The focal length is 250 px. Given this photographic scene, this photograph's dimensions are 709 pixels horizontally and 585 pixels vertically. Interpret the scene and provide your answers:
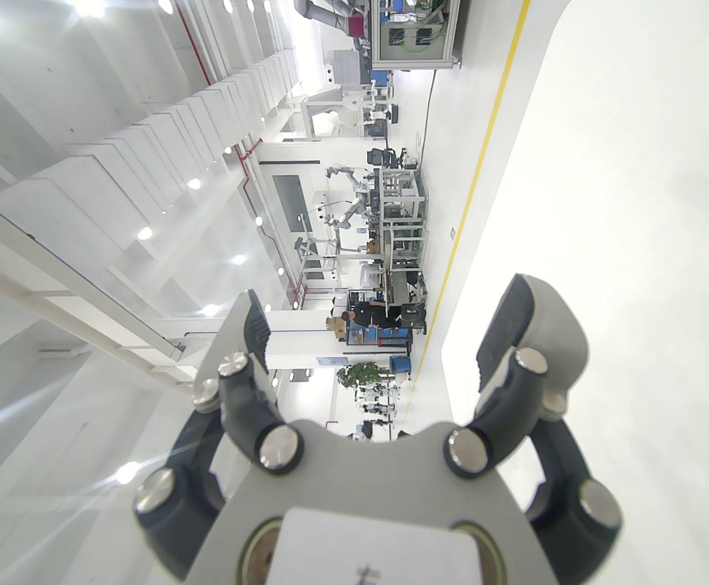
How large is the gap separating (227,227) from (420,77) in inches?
187.30

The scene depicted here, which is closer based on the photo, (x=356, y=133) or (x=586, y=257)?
(x=586, y=257)

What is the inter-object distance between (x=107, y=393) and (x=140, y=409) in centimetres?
66.8

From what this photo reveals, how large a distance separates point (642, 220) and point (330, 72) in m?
7.48

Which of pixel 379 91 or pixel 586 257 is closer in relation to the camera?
pixel 586 257

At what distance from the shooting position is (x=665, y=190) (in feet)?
0.71

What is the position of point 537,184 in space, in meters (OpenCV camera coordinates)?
(0.256, -0.141, 0.389)

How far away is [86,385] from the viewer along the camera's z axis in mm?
3623

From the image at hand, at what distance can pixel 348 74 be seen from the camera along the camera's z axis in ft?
19.21

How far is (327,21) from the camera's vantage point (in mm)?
2720

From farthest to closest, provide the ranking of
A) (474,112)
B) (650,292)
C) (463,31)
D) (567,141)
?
1. (463,31)
2. (474,112)
3. (567,141)
4. (650,292)

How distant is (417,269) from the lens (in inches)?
184.93

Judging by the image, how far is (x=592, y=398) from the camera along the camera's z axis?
0.29 metres

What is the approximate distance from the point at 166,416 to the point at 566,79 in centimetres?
684.0

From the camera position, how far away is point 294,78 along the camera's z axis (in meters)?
5.81

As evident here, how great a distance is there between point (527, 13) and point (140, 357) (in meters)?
6.55

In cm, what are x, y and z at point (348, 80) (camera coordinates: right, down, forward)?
(-66.3, -462.5, 590.6)

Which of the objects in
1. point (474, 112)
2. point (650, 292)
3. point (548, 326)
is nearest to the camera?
point (548, 326)

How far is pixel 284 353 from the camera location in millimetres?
5716

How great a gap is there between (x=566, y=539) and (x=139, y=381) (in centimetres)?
626.9

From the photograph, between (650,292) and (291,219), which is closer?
(650,292)

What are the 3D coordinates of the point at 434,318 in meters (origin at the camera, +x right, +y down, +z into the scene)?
(0.917, 0.708, 3.854)

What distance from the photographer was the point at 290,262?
7.20m
